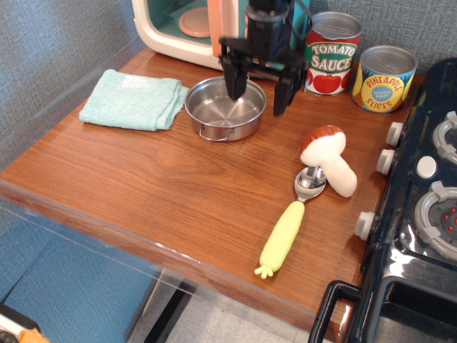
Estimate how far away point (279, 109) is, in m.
0.459
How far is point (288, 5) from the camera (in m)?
0.412
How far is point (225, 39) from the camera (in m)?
0.451
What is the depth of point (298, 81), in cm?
43.4
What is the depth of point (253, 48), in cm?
42.6
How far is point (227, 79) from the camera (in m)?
0.468
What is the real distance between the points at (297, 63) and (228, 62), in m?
0.073
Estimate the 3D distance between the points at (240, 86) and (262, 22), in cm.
10.0
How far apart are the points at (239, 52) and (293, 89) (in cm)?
6.7
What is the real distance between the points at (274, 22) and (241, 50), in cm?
5.6
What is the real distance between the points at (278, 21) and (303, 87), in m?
0.072
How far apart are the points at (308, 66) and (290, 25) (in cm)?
4.9
